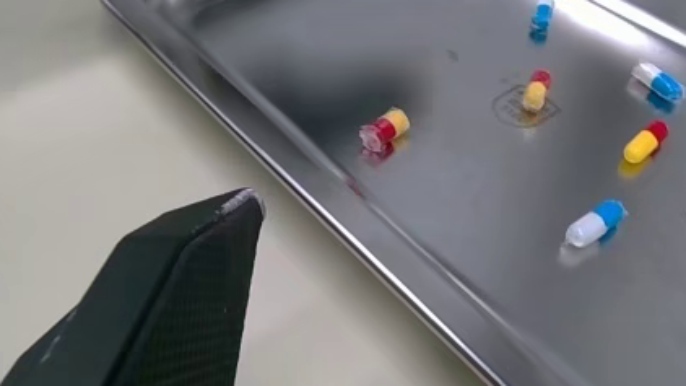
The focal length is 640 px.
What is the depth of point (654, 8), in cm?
28.1
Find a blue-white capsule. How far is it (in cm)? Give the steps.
Location: (657, 80)
Opposite edges: (636, 67), (682, 97)
Span in the image = sqrt((682 - 636)^2 + (97 - 67)^2) = 55 px
Actual span: about 2.1 cm
Distance from the camera = focal length * actual span / span in the image = 640 * 2.1 / 55 = 24.4 cm
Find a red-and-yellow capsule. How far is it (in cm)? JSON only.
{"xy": [535, 95], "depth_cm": 22.7}
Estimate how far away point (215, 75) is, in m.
0.196
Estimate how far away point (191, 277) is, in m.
0.073
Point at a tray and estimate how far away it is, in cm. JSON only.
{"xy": [322, 7], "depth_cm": 26.6}
